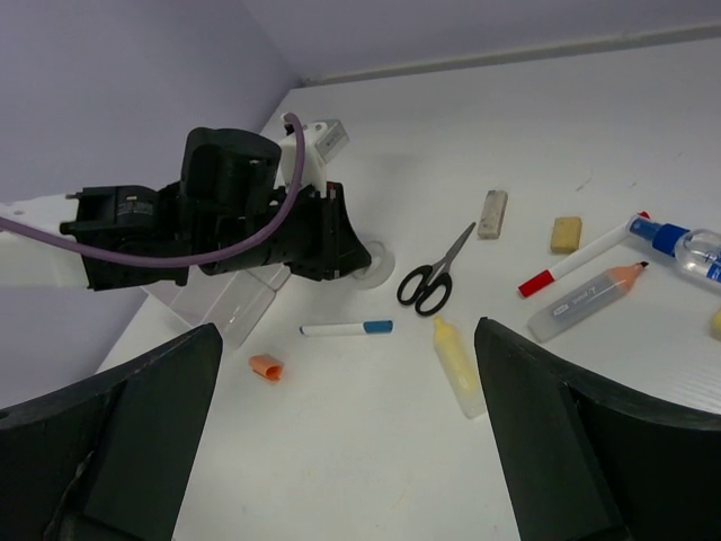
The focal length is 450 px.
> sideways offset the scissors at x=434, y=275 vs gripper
right 3.2 in
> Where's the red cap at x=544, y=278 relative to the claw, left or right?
right
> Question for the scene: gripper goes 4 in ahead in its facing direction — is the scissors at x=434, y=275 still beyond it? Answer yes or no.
yes
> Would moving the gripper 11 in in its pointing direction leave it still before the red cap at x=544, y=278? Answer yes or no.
no
